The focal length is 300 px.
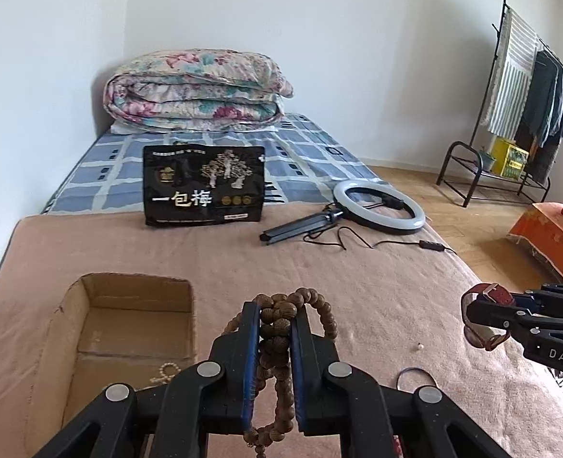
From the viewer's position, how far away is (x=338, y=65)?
1.54 m

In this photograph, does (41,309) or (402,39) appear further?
(402,39)

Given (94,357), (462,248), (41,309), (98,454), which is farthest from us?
(462,248)

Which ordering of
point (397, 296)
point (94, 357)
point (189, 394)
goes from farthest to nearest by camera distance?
point (397, 296)
point (94, 357)
point (189, 394)

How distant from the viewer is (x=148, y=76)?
888 mm

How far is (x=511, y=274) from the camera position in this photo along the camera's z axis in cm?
116.9

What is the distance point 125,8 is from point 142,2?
0.305 feet

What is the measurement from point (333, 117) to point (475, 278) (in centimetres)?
141.6

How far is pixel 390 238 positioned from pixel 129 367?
565 millimetres

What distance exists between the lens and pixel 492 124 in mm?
1564

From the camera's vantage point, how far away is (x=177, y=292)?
0.36m

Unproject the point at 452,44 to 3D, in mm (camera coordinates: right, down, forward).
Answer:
(1246, -1335, 1566)

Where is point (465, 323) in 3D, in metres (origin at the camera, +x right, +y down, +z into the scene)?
(0.161, 0.081, 0.213)

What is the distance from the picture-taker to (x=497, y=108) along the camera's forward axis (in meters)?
1.49

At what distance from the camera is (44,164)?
555 mm

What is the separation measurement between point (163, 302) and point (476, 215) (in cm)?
197.6

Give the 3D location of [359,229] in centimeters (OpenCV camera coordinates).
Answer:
(17.3, 0.0, 64.7)

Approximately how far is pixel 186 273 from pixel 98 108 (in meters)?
0.92

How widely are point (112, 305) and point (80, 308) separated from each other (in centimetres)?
4.7

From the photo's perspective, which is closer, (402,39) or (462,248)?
(462,248)

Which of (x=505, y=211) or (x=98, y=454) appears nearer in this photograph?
(x=98, y=454)

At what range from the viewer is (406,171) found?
206.3 centimetres

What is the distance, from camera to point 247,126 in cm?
115.7
